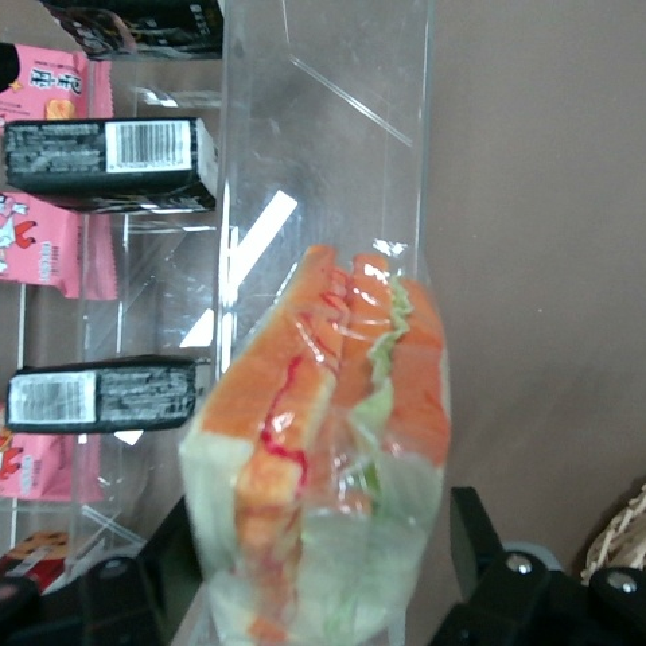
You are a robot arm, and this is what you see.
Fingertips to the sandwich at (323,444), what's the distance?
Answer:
About 0.067 metres.
